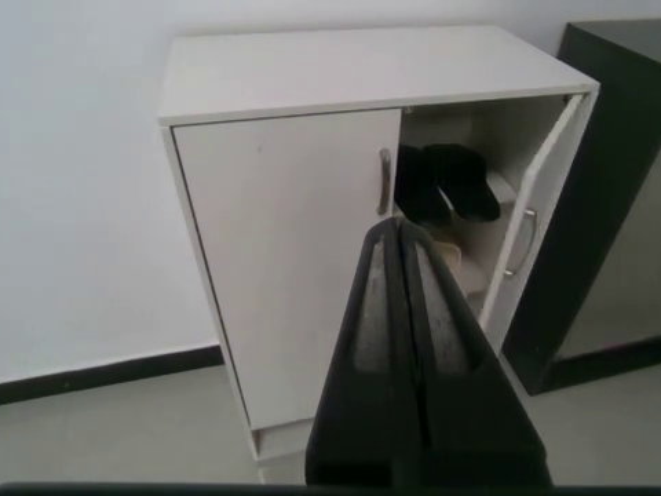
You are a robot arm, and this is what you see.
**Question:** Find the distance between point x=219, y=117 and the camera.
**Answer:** 490mm

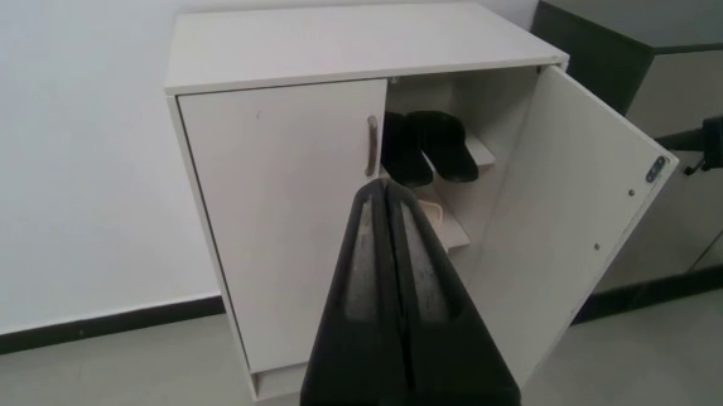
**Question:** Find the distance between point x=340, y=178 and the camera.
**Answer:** 620mm

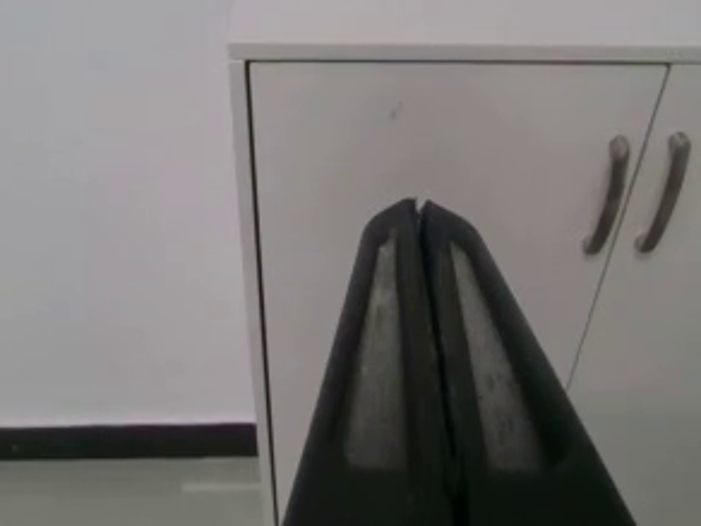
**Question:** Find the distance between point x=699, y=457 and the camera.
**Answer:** 779mm

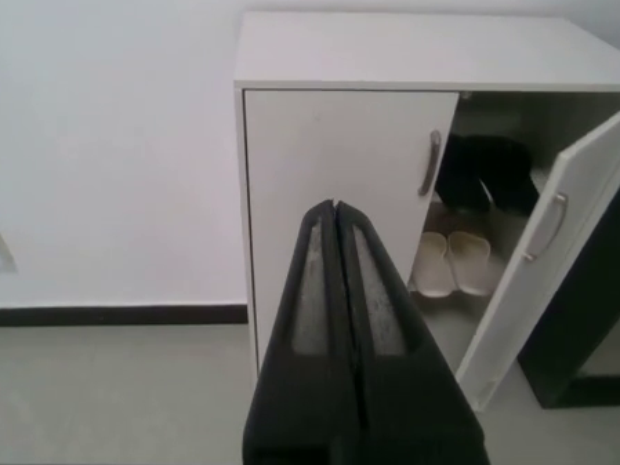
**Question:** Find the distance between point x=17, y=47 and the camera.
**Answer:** 763mm

